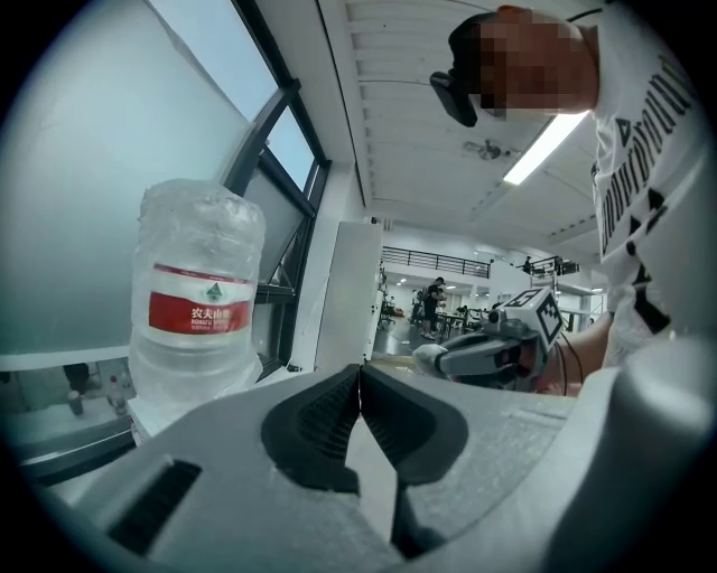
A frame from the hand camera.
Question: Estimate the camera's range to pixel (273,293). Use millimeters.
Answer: About 1207 mm.

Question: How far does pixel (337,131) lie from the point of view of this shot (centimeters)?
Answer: About 128.5 cm.

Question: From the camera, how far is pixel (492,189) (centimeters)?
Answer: About 182.6 cm.

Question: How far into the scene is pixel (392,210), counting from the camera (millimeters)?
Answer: About 2863 mm.

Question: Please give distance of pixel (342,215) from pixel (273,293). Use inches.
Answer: About 39.1 in.

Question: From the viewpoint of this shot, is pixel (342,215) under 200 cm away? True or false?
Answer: True.

